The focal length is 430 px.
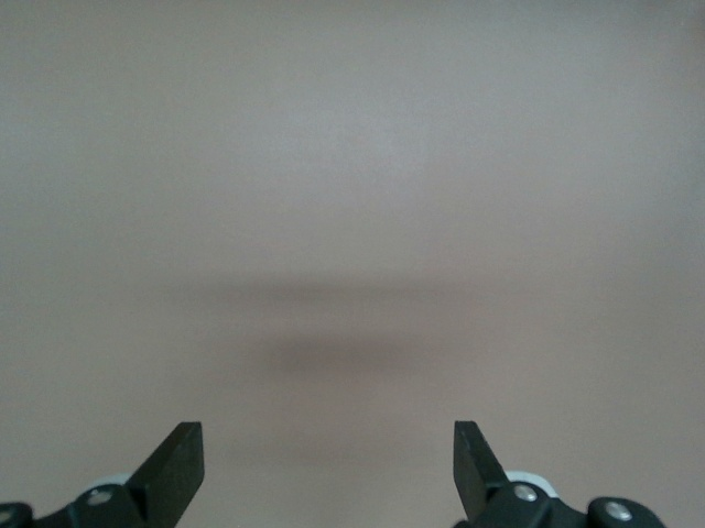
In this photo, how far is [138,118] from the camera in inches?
20.01

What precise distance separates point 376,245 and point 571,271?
257 mm

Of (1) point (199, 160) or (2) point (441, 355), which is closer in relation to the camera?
(1) point (199, 160)

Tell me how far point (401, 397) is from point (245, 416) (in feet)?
0.689

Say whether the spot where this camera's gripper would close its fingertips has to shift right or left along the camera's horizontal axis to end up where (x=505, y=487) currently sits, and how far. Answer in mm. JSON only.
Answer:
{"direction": "right", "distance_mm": 48}

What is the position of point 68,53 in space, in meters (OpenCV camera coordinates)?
(-0.336, -0.252, 0.495)

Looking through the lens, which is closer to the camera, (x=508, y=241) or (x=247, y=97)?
(x=247, y=97)

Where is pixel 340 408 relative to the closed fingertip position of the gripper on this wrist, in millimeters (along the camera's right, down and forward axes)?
(-10, 125, 405)

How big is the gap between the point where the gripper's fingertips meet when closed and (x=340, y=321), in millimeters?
388

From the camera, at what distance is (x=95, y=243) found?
528 millimetres

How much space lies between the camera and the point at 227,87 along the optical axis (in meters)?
0.507

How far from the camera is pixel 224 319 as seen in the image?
547 millimetres

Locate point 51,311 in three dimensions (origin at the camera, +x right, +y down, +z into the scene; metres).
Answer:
(-0.387, 0.055, 0.538)

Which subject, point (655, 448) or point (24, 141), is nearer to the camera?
point (24, 141)

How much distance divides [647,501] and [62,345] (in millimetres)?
829

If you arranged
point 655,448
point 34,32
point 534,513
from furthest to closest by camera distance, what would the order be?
point 655,448 > point 34,32 > point 534,513

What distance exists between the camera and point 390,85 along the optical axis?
1.681ft

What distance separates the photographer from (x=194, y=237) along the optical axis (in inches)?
20.90

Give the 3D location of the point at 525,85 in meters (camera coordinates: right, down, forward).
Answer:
(0.208, -0.224, 0.518)

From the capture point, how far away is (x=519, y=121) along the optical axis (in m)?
0.524

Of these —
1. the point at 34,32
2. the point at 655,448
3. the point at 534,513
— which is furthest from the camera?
the point at 655,448

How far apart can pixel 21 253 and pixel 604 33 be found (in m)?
0.764

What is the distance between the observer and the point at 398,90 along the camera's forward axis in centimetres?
51.4

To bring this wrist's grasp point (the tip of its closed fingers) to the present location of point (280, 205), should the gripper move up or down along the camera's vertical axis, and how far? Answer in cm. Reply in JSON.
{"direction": "up", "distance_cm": 14.1}

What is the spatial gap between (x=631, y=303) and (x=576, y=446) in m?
0.212

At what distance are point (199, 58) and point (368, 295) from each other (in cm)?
35.0

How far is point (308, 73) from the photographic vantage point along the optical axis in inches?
19.98
